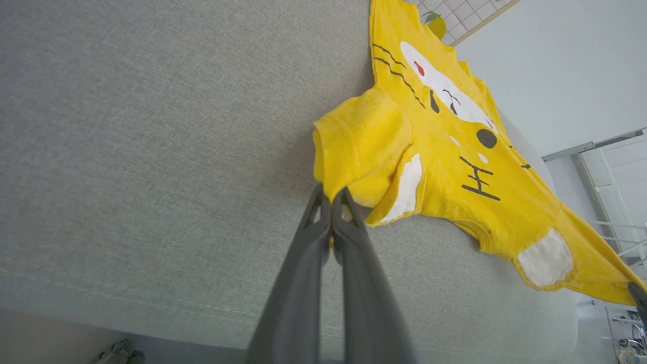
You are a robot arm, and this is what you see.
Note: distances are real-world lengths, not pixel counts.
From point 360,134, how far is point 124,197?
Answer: Approx. 5.7 in
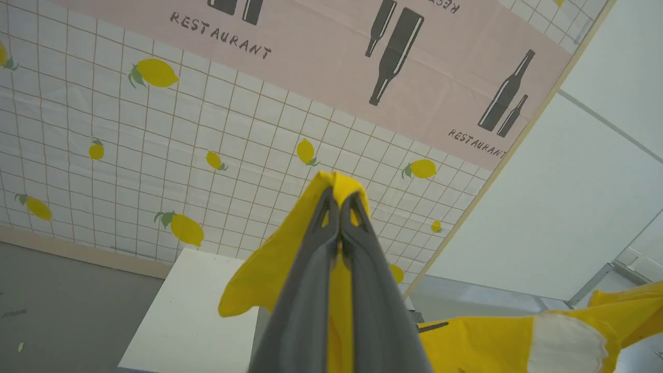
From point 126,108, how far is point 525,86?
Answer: Approx. 32.7 in
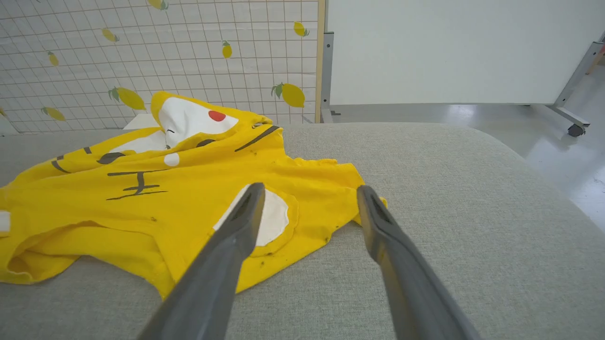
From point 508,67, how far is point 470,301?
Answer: Approx. 46.8 in
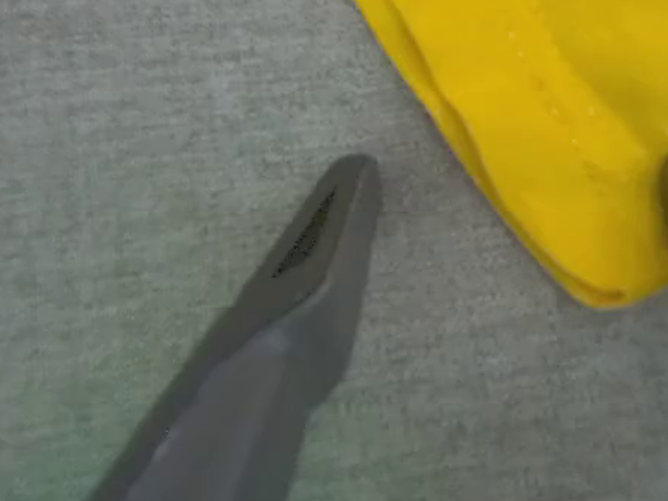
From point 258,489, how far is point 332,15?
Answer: Approx. 2.3 in
